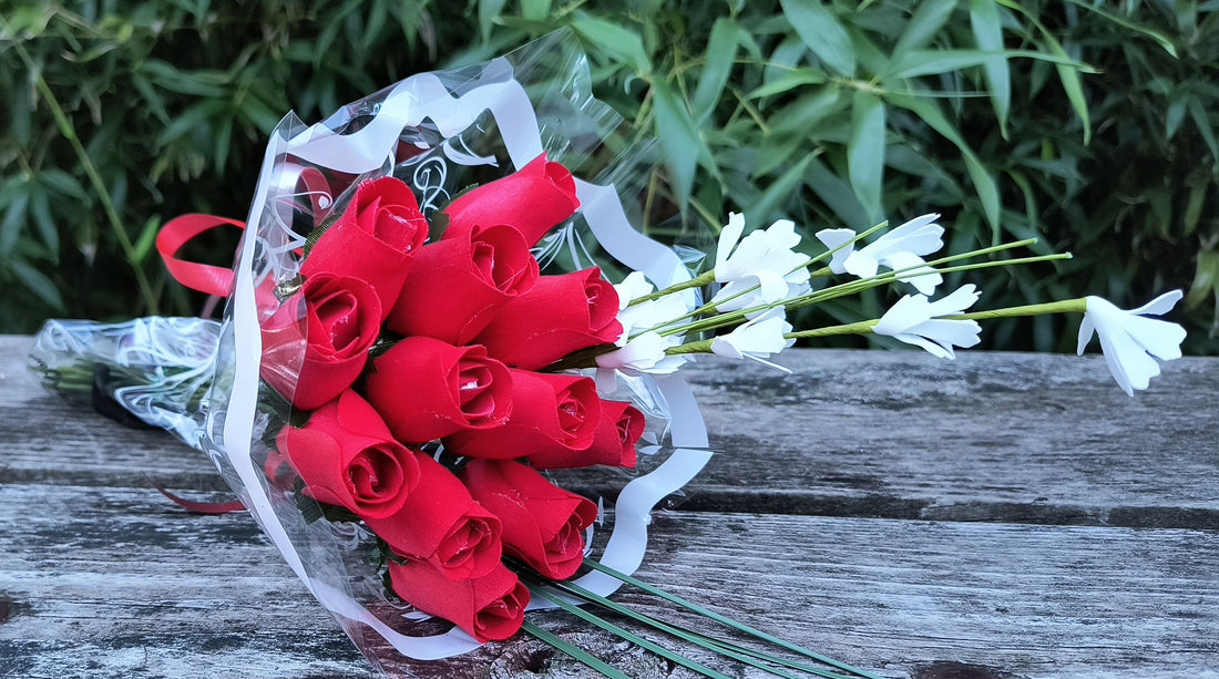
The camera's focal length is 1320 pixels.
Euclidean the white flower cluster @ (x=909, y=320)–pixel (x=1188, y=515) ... 30.2 cm
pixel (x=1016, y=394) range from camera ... 101.9 cm
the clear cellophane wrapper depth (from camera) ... 78.9 cm
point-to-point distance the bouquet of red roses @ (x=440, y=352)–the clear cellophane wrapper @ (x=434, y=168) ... 16.8 cm
